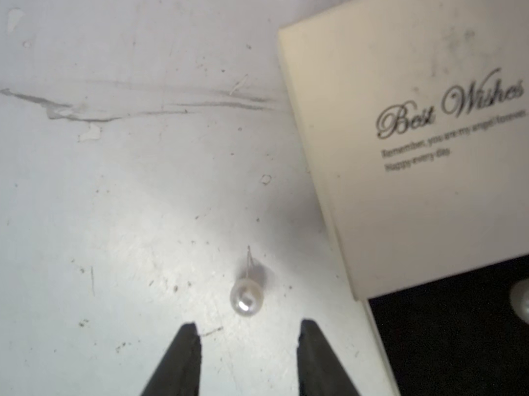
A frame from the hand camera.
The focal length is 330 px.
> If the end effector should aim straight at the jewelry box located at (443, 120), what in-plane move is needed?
Right 5.5 centimetres, up 5.4 centimetres
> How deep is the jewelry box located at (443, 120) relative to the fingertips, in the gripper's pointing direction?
2.5 centimetres
